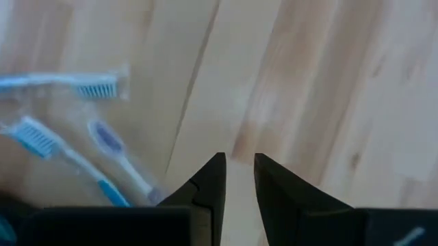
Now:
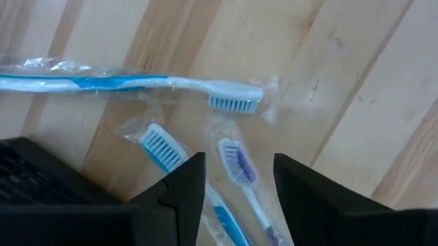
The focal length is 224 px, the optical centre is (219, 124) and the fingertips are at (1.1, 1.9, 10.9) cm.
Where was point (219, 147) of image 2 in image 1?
[88, 127]
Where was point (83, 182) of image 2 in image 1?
out of view
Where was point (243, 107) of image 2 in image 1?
[104, 91]
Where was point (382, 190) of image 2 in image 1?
[241, 142]
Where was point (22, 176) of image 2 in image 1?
out of view
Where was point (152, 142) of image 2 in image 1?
[26, 132]
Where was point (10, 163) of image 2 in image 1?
out of view
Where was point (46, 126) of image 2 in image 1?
out of view
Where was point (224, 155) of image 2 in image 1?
[93, 133]
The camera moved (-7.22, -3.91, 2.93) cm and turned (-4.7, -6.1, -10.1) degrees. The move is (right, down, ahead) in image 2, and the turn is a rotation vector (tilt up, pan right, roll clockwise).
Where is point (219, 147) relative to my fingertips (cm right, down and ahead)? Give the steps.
In image 1: (88, 127)
Lens distortion: small
Corrected for the turn = (88, 127) rotated by (4.7, 6.1, 10.1) degrees = (120, 89)
Shift in x = 120 - 219 = -99 px
Pixels from centre = 120 - 219 = -99 px
Depth = (focal length * move right - pixels from centre * move ahead) / shift = (224 * (-7.22) - (-99) * 2.93) / (-99) = (-1617.28 - (-290.07)) / (-99) = -1327.21 / (-99) = 13.4 cm
Right of the camera = (x - centre x) * depth / focal length = (219 - 219) * 13.4 / 224 = 0.0 cm
Down from the camera = (y - centre y) * depth / focal length = (147 - 124) * 13.4 / 224 = 1.4 cm
From the fingertips = (right, down, depth) - fingertips = (0.0, 1.4, 13.4) - (1.1, 1.9, 10.9) = (-1.1, -0.5, 2.5) cm
Would the fingertips close on that exact spot? no
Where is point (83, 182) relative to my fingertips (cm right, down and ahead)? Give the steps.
In image 1: out of view, so can't triangulate
Depth by eye ~ 14.0 cm
Right of the camera = (x - centre x) * depth / focal length = (83 - 219) * 14.0 / 224 = -8.5 cm
Down from the camera = (y - centre y) * depth / focal length = (182 - 124) * 14.0 / 224 = 3.6 cm
From the fingertips = (right, down, depth) - fingertips = (-8.5, 3.6, 14.0) - (1.1, 1.9, 10.9) = (-9.6, 1.7, 3.1) cm
Would the fingertips close on that exact spot? no
